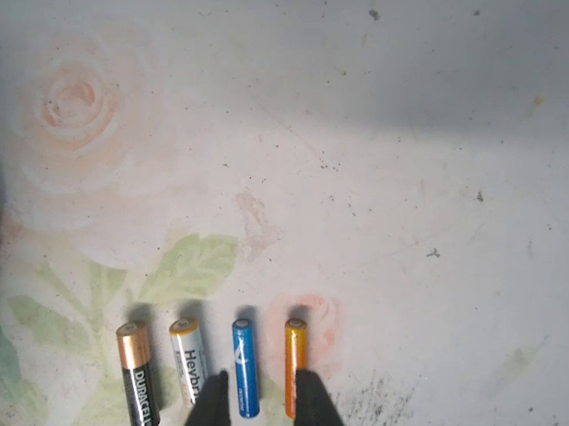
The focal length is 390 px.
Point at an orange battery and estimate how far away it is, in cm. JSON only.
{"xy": [295, 326], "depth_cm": 18.5}
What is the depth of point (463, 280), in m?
0.184
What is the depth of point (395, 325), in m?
0.188
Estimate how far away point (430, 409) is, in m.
0.191
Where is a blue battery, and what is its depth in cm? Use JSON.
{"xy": [241, 329], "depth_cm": 18.3}
